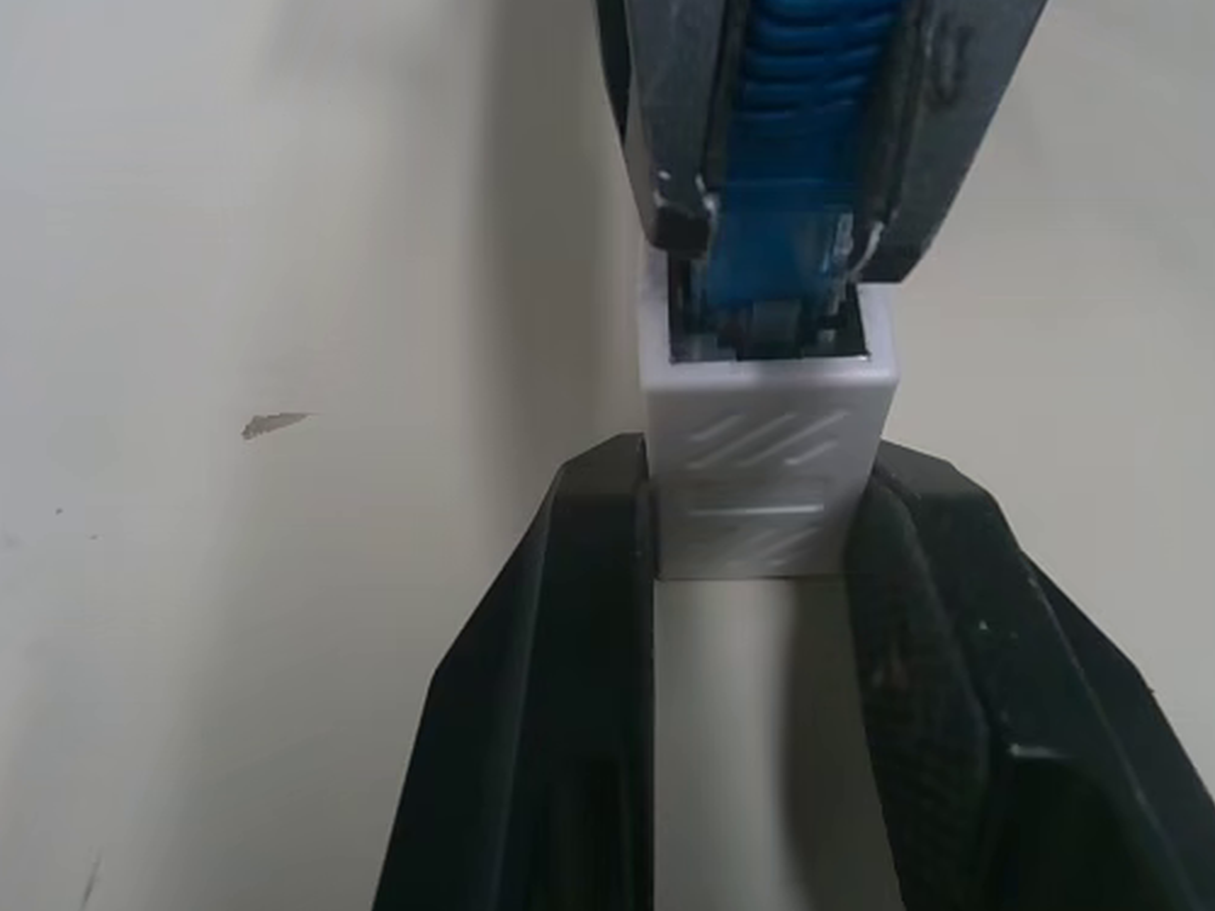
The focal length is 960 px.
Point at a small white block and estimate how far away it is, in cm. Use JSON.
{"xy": [761, 448], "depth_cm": 8.1}
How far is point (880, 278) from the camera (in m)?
0.066
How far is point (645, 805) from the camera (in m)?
0.061
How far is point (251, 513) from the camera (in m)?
0.101
